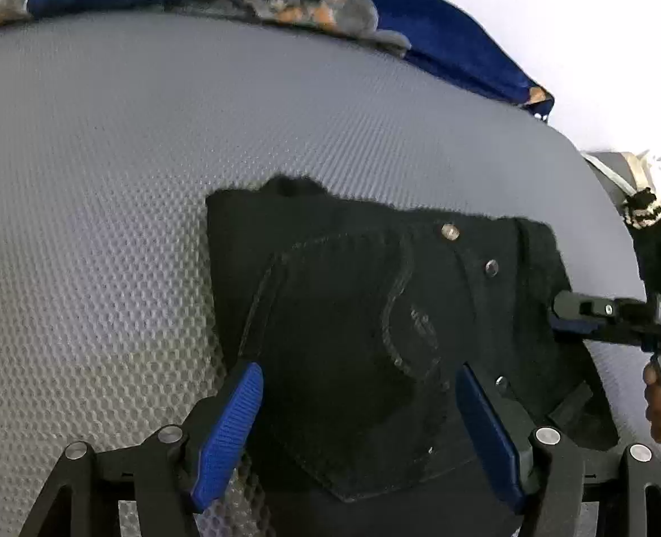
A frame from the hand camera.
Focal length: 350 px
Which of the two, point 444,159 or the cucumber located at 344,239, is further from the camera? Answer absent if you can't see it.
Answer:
absent
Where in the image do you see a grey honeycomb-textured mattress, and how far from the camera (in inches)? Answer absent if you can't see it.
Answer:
73,206, 6.5 inches
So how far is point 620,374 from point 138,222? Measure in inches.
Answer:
17.8 inches.
